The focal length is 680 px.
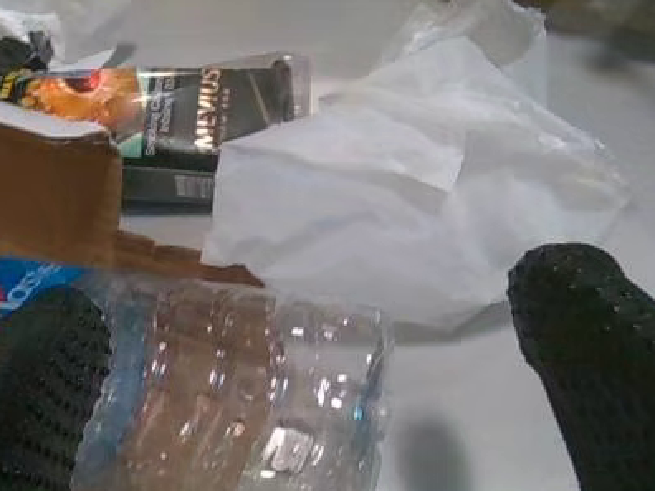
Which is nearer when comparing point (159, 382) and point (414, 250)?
point (159, 382)

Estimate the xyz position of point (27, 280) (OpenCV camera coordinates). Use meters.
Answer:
(-0.064, 0.007, 0.137)

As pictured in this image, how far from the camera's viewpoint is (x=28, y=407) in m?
0.071

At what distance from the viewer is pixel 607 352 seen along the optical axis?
0.261 ft

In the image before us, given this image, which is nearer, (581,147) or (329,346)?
(329,346)

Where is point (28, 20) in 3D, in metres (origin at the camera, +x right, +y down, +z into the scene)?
(-0.104, -0.079, 0.228)

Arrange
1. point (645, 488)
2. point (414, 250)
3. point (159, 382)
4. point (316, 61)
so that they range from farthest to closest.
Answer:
point (316, 61) → point (414, 250) → point (159, 382) → point (645, 488)

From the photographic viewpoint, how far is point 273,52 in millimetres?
242

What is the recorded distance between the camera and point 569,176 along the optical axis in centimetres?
16.5

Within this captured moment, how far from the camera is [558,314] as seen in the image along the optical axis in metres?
0.091

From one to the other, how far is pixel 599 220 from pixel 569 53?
0.093m

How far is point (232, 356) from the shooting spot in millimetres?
136

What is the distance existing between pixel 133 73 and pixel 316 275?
94 mm

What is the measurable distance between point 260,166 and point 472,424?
8.0 cm

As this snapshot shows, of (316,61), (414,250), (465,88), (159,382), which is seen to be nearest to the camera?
(159,382)

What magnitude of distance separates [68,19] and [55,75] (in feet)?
0.163

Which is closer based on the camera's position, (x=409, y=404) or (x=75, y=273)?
(x=75, y=273)

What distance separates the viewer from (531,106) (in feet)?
0.578

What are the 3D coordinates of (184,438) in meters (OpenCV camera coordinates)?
(-0.028, 0.038, 0.130)

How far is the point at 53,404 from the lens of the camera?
7.9 centimetres

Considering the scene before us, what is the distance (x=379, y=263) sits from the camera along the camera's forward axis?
156mm

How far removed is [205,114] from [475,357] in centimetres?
10.1

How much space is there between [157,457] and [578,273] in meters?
0.085
